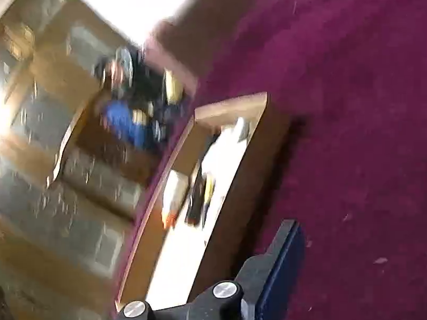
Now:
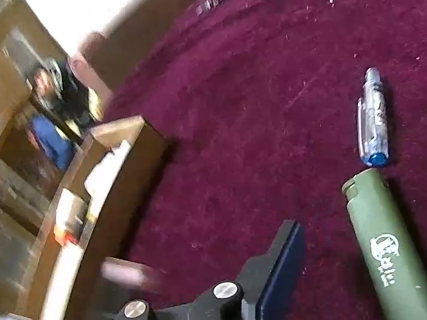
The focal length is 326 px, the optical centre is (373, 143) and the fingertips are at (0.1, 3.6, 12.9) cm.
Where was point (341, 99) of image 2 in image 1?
out of view
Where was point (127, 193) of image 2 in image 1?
[253, 170]
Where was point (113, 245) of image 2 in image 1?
[241, 223]
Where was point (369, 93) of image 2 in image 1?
out of view
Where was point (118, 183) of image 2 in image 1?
[245, 161]
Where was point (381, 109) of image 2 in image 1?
out of view
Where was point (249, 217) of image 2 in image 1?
[405, 190]
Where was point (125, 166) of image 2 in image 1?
[252, 144]
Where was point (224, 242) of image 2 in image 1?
[379, 215]
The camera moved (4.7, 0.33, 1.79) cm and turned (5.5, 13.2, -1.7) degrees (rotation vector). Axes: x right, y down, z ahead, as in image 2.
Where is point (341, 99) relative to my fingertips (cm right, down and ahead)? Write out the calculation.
Same point in image 1: out of view, so can't triangulate
Depth by eye ≈ 20.5 cm
Right of the camera = (x - centre x) * depth / focal length = (341 - 373) * 20.5 / 326 = -2.0 cm
Down from the camera = (y - centre y) * depth / focal length = (99 - 143) * 20.5 / 326 = -2.8 cm
Offset = (right, down, depth) - fingertips = (-2.0, -2.8, 20.5) - (0.1, 3.6, 12.9) = (-2.1, -6.4, 7.6) cm
Would closing now pinch that exact spot? no
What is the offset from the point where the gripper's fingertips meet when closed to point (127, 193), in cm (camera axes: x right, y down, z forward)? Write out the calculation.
Same point in image 1: (253, 170)
Lens distortion: too large to triangulate
Depth by eye ≈ 22.1 cm
Right of the camera ≈ -21.4 cm
Down from the camera ≈ 4.4 cm
Offset = (right, down, depth) - fingertips = (-21.4, 4.4, 22.1) - (0.1, 3.6, 12.9) = (-21.5, 0.8, 9.2) cm
Would closing now pinch that exact spot? no
